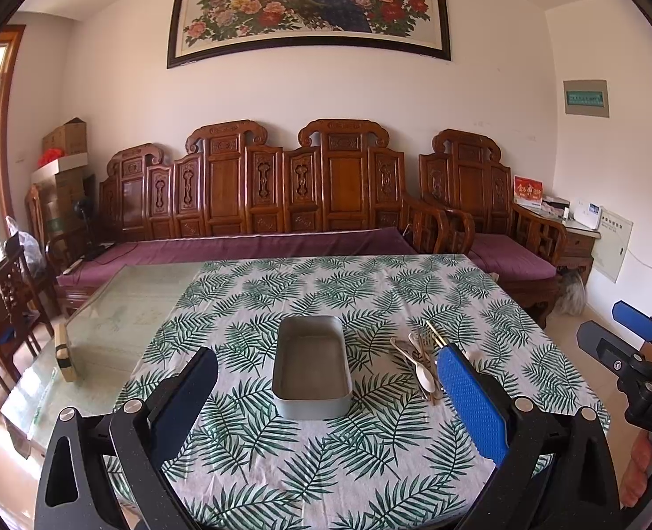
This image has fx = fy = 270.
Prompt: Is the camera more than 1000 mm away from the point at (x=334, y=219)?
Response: yes

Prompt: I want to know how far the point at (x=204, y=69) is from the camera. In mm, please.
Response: approx. 1246 mm

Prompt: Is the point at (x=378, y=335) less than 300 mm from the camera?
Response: no

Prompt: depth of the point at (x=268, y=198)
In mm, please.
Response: approx. 1505 mm

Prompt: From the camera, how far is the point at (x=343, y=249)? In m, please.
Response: approx. 1.293 m

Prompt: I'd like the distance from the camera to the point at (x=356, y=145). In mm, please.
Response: approx. 1453 mm

